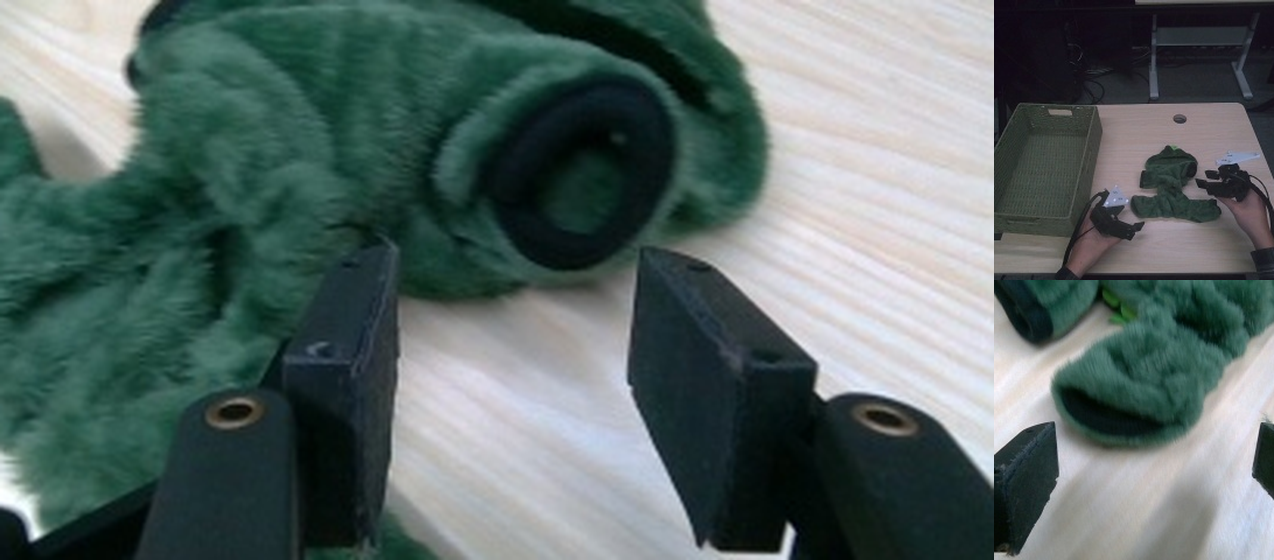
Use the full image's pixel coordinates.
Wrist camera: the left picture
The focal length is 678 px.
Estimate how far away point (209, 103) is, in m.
0.158
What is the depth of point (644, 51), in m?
0.182
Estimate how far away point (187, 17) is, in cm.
20.1
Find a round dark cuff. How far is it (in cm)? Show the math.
Location: (586, 169)
Opposite edges: (514, 243), (656, 101)
Span in pixels = √((656 − 514)² + (243 − 101)²) = 201 px
Actual span ≈ 4.6 cm
Distance from the camera = focal length × actual span ÷ span in pixels = 678 × 4.6 ÷ 201 = 15.5 cm
